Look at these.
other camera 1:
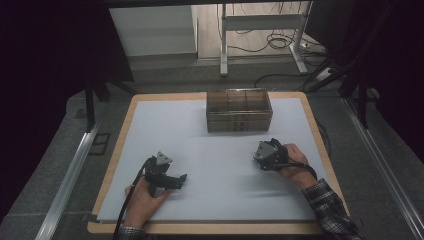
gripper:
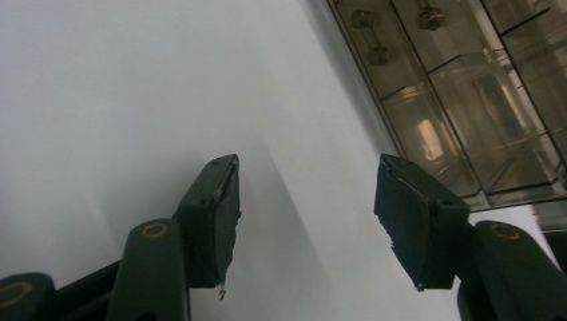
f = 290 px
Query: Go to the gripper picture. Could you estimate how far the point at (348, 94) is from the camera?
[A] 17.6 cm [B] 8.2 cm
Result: [A]
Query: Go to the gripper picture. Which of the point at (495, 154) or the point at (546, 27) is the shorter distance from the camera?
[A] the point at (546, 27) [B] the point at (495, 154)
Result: [A]
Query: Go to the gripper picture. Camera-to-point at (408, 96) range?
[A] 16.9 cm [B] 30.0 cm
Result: [A]
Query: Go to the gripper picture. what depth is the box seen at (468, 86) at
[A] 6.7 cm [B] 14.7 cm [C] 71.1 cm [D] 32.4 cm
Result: [B]
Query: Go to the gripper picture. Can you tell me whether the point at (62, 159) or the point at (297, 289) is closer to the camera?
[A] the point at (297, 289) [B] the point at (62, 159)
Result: [B]
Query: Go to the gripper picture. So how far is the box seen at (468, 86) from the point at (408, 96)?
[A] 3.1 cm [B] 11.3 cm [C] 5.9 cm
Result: [A]
